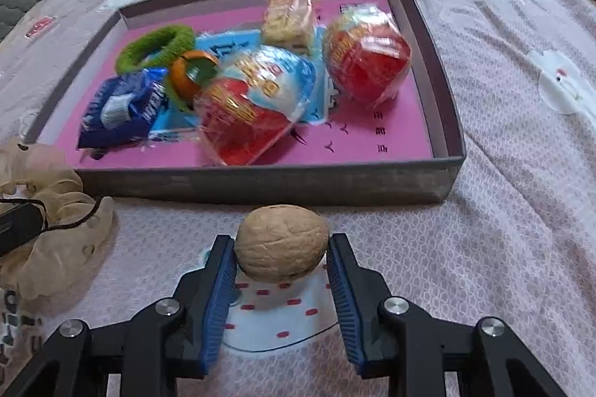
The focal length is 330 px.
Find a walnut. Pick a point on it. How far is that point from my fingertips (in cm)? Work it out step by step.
Where the fingertips would meet: pixel (285, 250), depth ≈ 12.9 cm
Walnut: pixel (281, 248), depth ≈ 10.6 cm
Forward = object depth - fingertip depth = 10.6 - 12.9 = -2.3 cm
Right of the fingertips ≈ -0.2 cm
Down from the fingertips ≈ -0.7 cm
Straight-line distance = sqrt(forward^2 + right^2 + down^2) = sqrt((-2.3)^2 + (-0.2)^2 + (-0.7)^2) = 2.4 cm
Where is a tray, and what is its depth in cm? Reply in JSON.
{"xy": [286, 184], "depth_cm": 15.0}
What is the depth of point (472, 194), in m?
0.15
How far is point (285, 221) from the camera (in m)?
0.11
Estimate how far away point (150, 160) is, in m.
0.20
